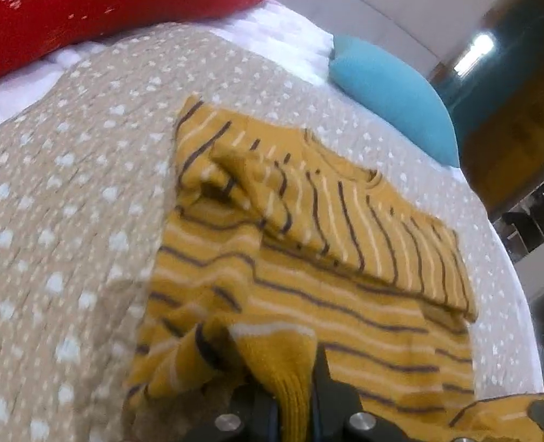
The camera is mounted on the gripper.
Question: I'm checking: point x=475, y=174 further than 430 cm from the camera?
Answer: No.

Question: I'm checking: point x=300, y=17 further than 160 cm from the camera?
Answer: No.

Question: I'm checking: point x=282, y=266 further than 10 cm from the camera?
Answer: Yes.

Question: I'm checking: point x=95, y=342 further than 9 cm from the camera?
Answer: Yes.

